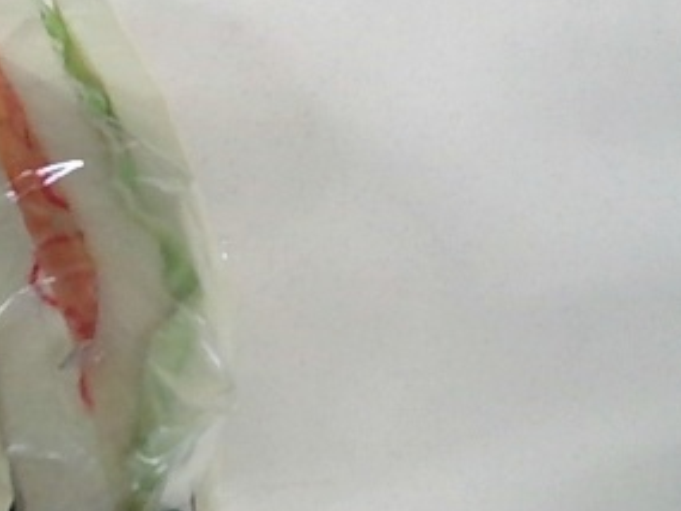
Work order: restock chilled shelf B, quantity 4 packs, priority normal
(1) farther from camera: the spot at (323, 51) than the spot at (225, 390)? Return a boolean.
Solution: true
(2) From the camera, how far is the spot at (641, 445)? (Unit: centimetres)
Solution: 30.9 cm
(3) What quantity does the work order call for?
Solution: 4 packs
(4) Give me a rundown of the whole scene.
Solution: The left side has a clear-wrapped item that looks like a sandwich, with red-orange and green layers and shiny glare on the plastic. It's cut off by the edge of the frame. The rest of the view is an empty off-white surface, slightly blurry.
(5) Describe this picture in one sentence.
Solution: An item in clear plastic wrap, with pale, red-orange and green layers like a sandwich, sits against a plain off-white background.
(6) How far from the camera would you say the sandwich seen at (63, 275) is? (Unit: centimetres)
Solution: 13.4 cm
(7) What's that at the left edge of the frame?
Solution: looks like a plastic-wrapped sandwich
